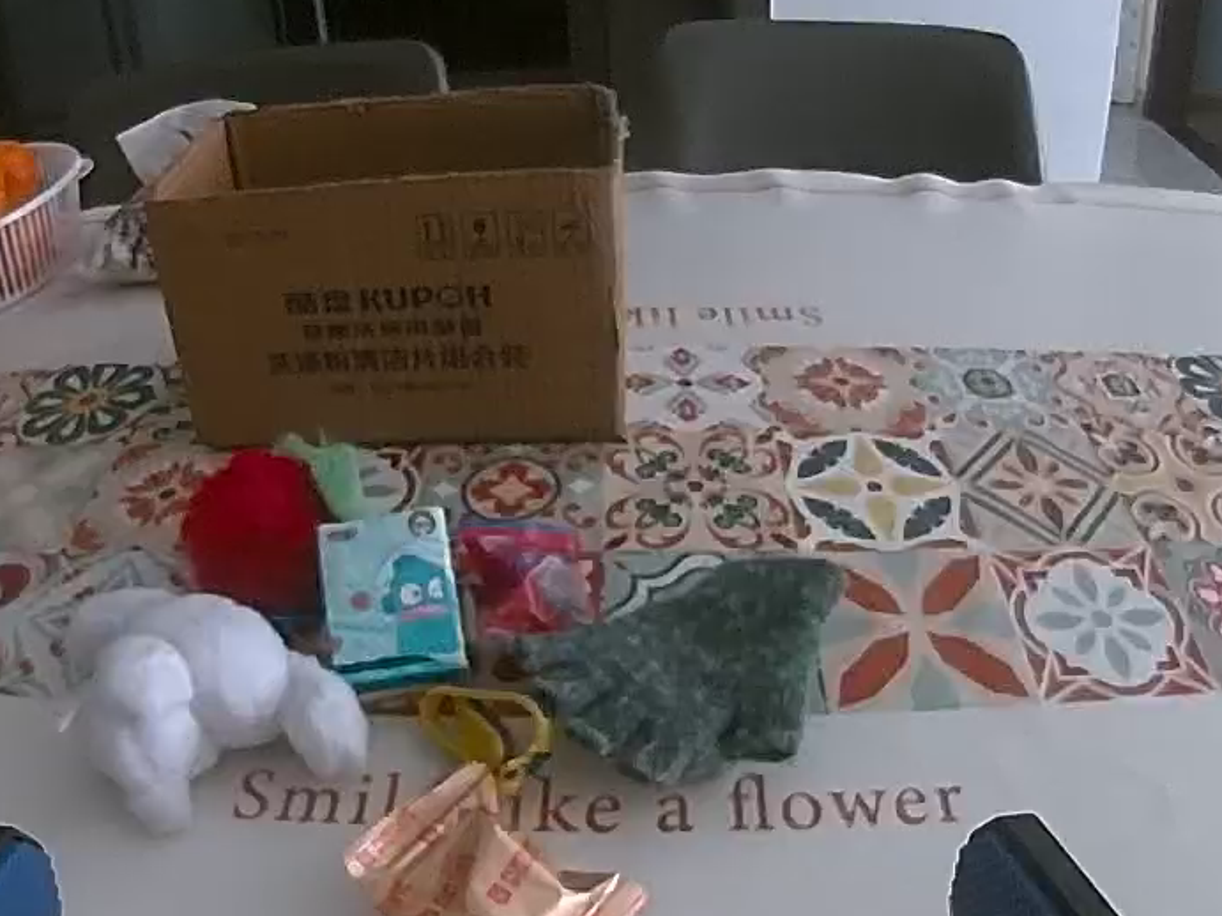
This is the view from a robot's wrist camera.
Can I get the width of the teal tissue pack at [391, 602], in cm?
about 5 cm
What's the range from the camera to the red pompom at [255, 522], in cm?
about 45 cm
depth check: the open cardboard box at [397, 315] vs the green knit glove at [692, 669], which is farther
the open cardboard box
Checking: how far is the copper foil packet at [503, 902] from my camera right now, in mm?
about 328 mm
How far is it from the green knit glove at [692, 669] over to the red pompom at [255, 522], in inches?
about 7 in
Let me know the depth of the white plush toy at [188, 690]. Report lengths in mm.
about 383 mm
